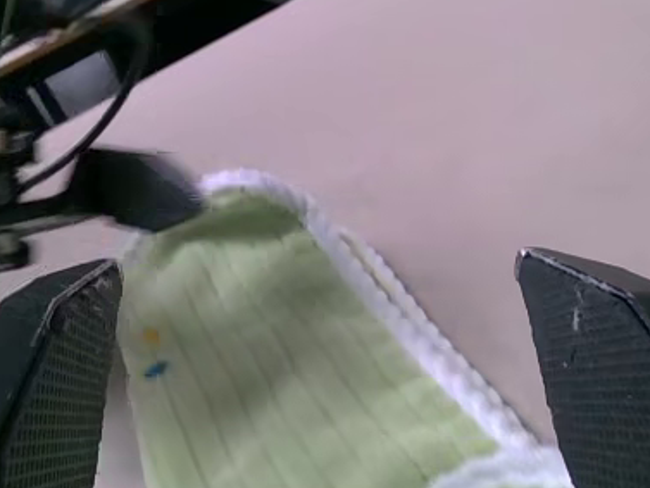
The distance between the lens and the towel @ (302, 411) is 10 inches.
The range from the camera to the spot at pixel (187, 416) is 11 inches.
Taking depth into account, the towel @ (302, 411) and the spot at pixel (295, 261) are 3 inches apart.
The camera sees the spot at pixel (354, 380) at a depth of 10 inches.
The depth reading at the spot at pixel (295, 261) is 12 inches.
